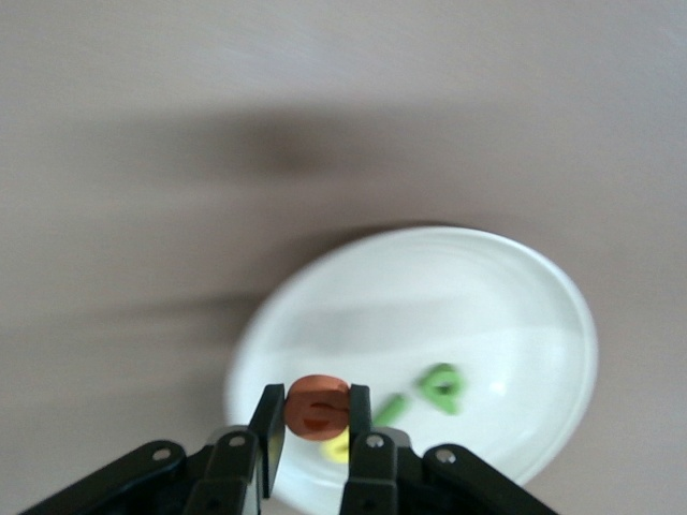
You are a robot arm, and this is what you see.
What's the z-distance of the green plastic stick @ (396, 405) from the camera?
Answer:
24.6 cm
